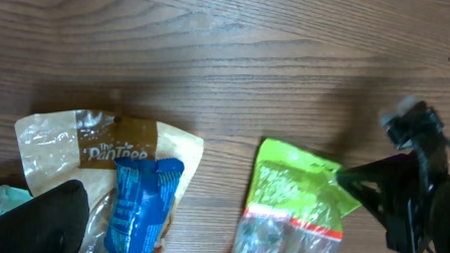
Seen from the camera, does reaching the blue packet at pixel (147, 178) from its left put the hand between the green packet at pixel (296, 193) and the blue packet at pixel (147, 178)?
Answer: no
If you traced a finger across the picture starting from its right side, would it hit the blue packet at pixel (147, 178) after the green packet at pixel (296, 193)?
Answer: yes
